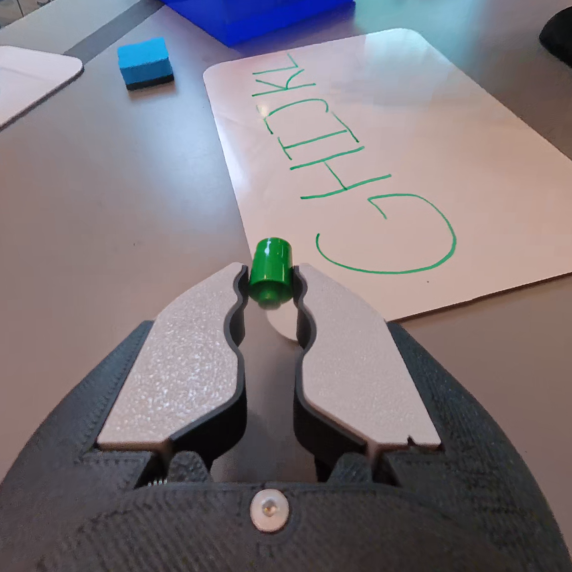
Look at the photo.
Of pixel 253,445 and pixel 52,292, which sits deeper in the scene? pixel 52,292
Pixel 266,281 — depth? 12.0 centimeters
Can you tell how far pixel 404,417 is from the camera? 6.9 centimeters
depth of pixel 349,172 23.9 centimeters
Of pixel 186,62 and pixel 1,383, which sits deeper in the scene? pixel 186,62
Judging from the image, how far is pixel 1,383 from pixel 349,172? 24.9 centimeters
